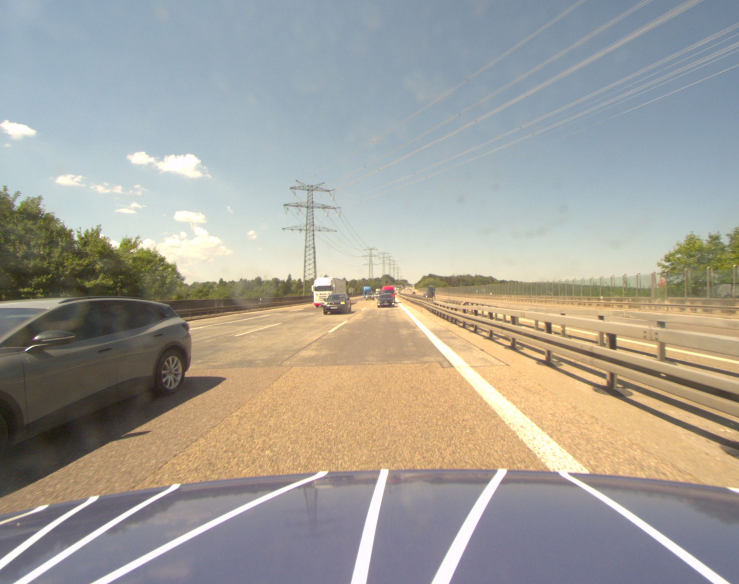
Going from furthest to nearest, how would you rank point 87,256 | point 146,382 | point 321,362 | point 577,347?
point 87,256, point 577,347, point 321,362, point 146,382

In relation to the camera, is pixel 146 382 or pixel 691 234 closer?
pixel 146 382

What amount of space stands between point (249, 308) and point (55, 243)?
19.0 metres

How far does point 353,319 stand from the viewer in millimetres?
21515

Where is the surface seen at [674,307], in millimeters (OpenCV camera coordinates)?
(26591, 1382, 28999)

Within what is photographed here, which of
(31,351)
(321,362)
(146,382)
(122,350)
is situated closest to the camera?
(31,351)

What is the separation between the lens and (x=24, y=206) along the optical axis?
2223 cm

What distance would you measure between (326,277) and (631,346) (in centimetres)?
4328

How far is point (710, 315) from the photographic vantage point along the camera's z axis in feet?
78.0

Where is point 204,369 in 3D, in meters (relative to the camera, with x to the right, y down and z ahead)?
(-3.84, 1.83, 8.34)

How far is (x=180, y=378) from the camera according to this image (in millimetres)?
5973

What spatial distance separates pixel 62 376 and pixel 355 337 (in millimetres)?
9724

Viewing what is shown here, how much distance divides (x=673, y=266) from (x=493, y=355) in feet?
116

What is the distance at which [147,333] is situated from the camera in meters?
5.46

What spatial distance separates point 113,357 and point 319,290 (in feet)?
132

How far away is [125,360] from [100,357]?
384 millimetres

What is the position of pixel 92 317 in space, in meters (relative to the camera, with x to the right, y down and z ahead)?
(-3.56, 0.33, 4.66)

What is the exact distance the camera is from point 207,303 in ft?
101

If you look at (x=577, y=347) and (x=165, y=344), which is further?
(x=577, y=347)

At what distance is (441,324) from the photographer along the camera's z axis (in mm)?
17077

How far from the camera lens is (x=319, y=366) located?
8.06 m

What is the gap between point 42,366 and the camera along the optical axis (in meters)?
3.70

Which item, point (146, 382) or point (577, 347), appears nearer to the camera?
point (146, 382)
